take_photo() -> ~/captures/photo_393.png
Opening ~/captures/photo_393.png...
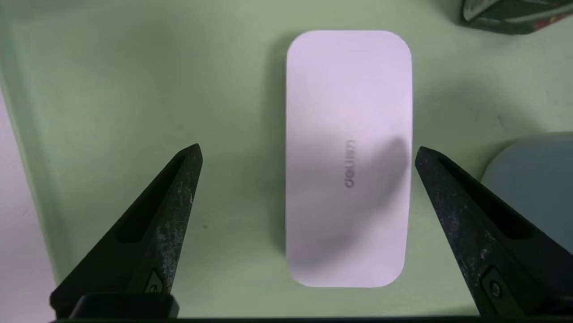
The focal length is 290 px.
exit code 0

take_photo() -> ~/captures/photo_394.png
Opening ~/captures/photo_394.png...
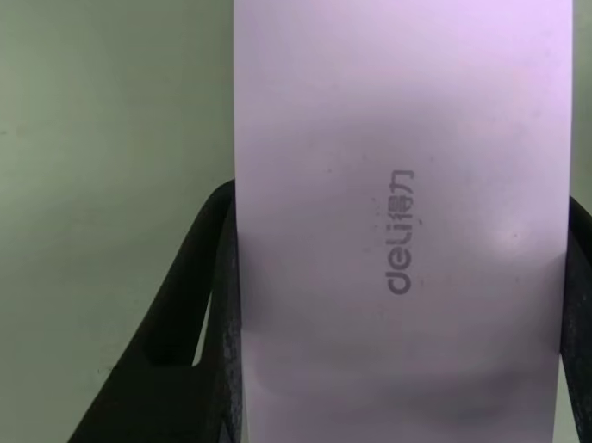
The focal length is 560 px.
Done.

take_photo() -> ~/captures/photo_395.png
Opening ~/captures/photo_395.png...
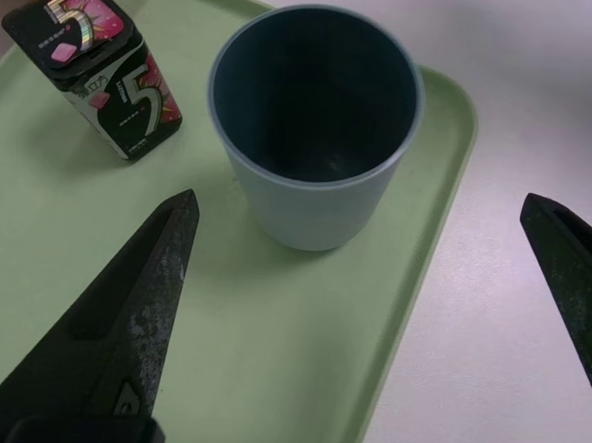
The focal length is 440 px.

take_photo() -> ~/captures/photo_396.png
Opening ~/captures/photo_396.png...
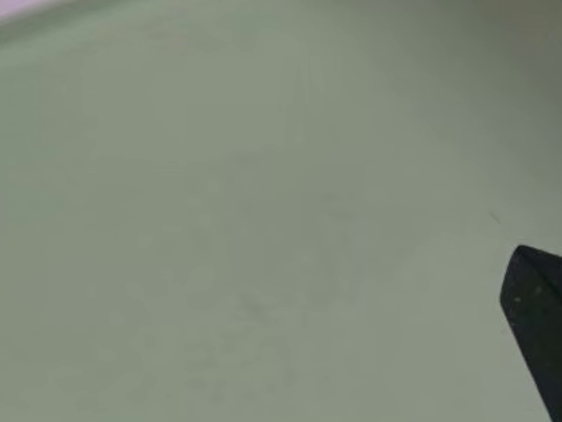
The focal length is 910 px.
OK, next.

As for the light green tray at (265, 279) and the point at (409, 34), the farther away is the point at (409, 34).
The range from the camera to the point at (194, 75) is 37.4 centimetres.
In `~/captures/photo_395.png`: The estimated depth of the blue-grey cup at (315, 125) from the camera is 21.9 centimetres.
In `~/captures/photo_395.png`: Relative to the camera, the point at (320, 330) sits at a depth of 22.2 centimetres.
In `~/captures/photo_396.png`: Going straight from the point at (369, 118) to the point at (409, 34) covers 5.2 centimetres.
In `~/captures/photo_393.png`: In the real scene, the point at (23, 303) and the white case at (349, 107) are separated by 23.2 centimetres, point to point.
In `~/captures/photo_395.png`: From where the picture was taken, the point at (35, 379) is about 6.9 centimetres away.
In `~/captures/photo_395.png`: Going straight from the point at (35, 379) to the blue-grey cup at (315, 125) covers 17.4 centimetres.
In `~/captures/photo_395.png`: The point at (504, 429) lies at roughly 20.6 centimetres from the camera.
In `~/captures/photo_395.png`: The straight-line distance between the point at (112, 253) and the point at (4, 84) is 12.6 centimetres.
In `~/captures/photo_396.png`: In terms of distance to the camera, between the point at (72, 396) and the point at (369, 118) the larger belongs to the point at (369, 118).
